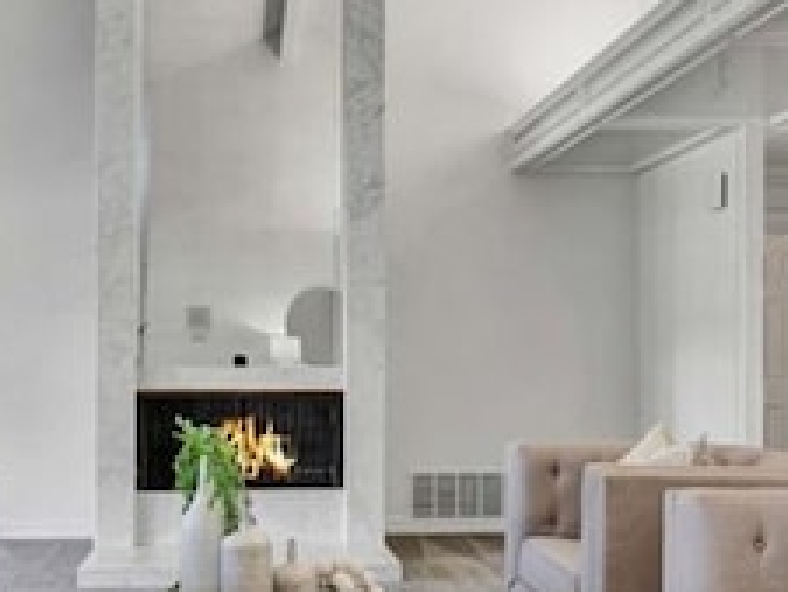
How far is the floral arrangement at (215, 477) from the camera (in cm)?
275.9
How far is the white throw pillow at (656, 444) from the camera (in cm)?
359.6
